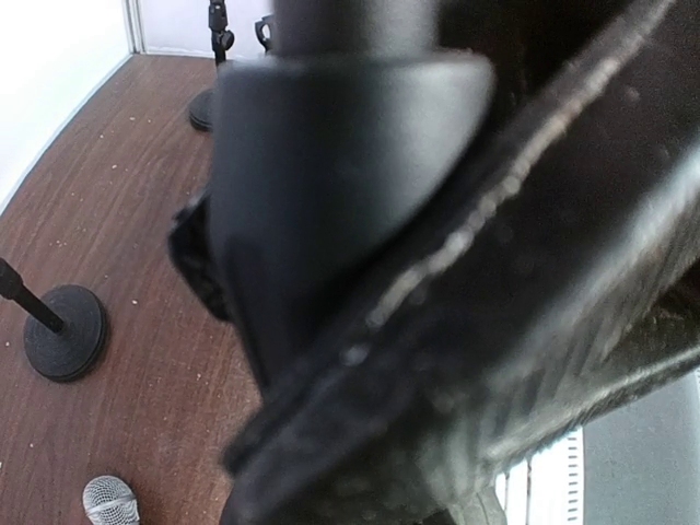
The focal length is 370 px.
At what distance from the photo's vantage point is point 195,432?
0.994ft

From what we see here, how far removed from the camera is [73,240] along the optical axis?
36.6 centimetres

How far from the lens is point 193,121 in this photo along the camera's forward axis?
49.2cm

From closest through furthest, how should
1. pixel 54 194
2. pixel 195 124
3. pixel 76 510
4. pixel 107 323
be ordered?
pixel 76 510, pixel 107 323, pixel 54 194, pixel 195 124

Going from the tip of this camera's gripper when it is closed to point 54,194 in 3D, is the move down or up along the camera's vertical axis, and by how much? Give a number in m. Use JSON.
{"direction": "up", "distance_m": 0.166}

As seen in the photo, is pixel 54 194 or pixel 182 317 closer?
pixel 182 317

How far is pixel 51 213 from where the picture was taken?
376 mm

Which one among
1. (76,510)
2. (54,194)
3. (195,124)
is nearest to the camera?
(76,510)

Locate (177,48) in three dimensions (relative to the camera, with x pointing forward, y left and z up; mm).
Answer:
(612, 382, 473)

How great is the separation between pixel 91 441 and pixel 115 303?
0.495ft

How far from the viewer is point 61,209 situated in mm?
382

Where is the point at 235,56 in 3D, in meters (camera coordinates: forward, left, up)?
(0.650, 0.258, 0.454)

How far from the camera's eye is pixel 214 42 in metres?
0.403

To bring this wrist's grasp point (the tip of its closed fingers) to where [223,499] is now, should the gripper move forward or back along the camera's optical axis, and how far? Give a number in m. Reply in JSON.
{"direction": "forward", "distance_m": 0.185}

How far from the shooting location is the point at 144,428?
0.958 feet

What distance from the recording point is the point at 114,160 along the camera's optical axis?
43.7 cm

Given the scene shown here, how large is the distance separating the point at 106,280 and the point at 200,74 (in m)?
0.432

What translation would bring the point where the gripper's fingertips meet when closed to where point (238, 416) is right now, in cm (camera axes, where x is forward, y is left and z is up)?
(22.8, 11.6, -8.2)

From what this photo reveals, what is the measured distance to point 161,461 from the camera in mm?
281

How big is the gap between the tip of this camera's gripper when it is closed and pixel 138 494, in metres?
0.306

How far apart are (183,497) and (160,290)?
21.7 centimetres

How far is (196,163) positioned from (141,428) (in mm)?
345

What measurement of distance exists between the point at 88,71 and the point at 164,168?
34.8cm

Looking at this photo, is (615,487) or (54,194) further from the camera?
(54,194)

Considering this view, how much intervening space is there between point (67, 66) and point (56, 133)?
0.130 metres

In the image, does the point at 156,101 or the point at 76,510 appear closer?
the point at 76,510

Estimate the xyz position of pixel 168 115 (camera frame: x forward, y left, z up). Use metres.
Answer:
(0.501, 0.305, 0.254)
